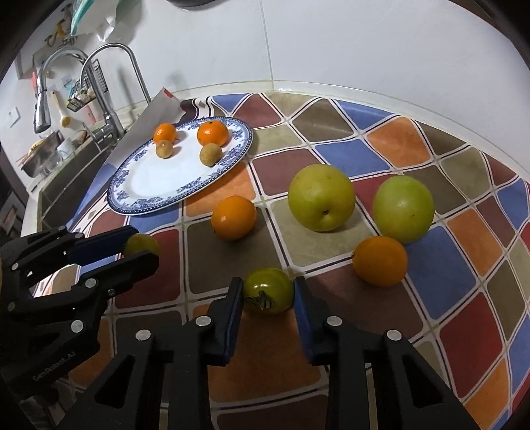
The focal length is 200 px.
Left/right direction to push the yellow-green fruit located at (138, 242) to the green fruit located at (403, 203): right.
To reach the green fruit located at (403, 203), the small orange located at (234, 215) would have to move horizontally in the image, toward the right.
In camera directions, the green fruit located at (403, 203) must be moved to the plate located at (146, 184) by 24.8 cm left, 4.1 cm up and 11.5 cm forward.
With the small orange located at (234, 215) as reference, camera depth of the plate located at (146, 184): farther.
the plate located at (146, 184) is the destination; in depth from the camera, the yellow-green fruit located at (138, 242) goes farther
